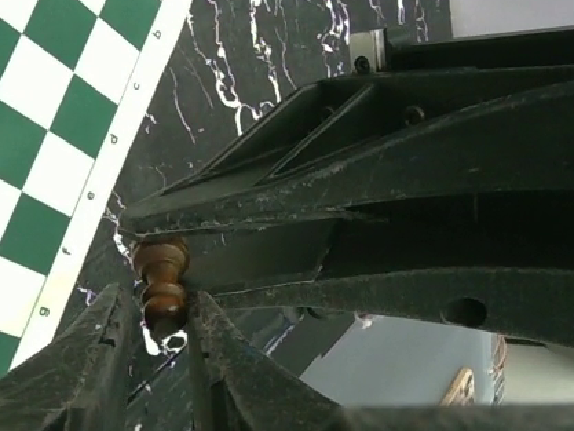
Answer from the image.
As for point (562,124) and point (237,102), the farther away is point (237,102).
The distance from the camera to point (97,221) is 34.7cm.
The scene depth at point (178,4) is 38.1cm.
Point (203,303) lies at roughly 12.5cm from the camera.
The camera sees point (80,95) at a depth of 32.6cm.
